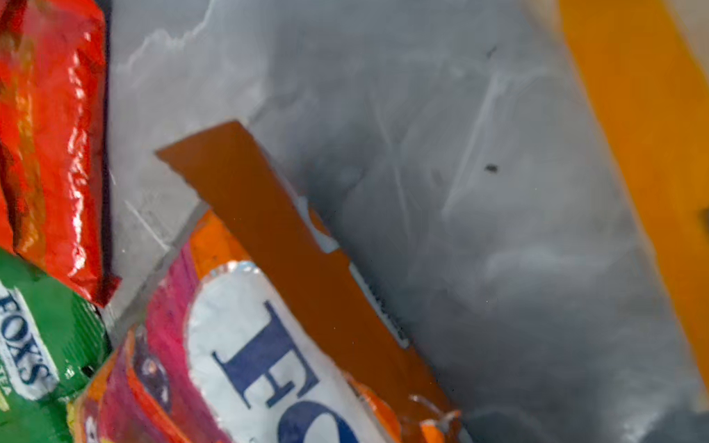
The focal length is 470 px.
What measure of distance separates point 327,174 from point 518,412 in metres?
0.068

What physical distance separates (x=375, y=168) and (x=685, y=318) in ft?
0.222

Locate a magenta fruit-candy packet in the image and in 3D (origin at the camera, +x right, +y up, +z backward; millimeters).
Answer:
(335, 432), at (-3, -39, -91)

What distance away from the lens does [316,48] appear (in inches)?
4.25

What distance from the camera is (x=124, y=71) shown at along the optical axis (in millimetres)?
151

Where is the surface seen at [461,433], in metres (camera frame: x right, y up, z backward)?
(0.024, -0.043, -0.097)

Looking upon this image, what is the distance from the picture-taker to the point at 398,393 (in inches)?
3.59

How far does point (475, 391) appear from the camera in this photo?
0.104 meters

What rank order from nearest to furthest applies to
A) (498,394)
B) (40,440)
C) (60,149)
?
(498,394)
(60,149)
(40,440)

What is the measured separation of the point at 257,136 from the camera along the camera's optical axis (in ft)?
0.411

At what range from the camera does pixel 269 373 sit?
0.097 m

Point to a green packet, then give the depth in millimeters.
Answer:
[10,360], 201 millimeters

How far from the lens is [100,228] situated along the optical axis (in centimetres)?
17.0

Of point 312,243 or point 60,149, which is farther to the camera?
point 60,149

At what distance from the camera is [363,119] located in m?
0.105

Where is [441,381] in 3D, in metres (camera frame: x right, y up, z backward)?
(0.021, -0.036, -0.109)

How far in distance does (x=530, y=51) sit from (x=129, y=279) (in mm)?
155

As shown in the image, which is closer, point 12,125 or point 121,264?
point 12,125

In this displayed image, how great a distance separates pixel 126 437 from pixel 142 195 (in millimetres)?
68
